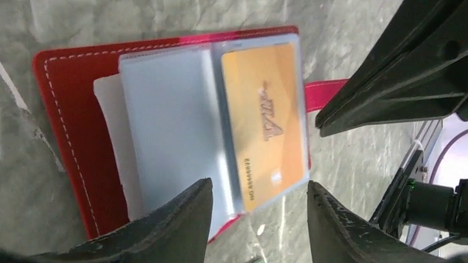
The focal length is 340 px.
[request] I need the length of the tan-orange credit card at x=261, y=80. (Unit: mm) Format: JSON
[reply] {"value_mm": 85}
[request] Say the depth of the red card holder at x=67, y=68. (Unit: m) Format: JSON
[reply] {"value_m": 0.116}
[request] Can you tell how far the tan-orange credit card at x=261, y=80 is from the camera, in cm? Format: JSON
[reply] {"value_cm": 17.9}
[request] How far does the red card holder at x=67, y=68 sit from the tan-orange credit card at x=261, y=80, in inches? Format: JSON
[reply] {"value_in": 3.6}
